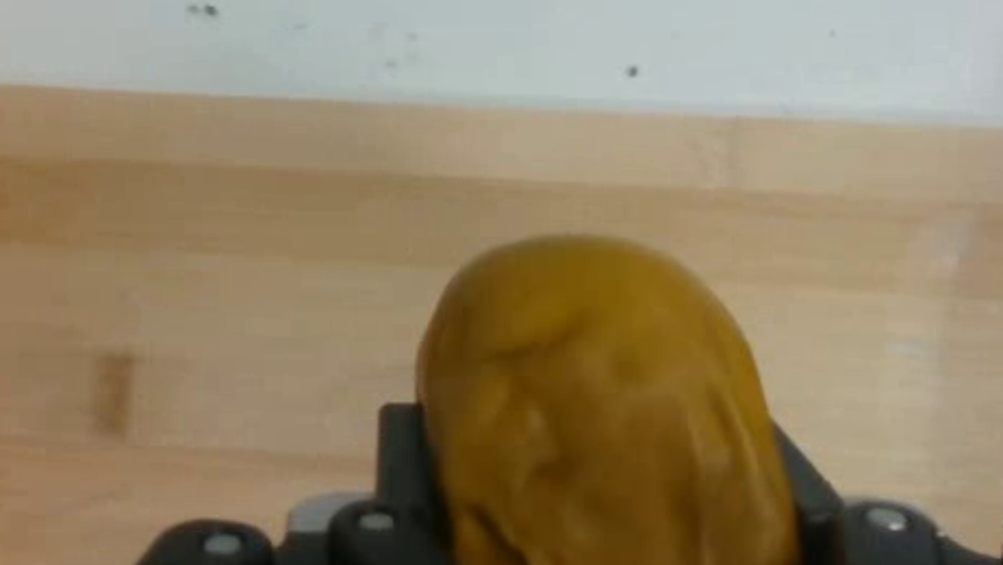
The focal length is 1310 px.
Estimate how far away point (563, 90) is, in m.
0.331
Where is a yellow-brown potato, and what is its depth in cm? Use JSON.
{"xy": [606, 455], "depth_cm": 14.2}
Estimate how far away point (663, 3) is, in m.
0.336
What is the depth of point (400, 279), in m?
0.315
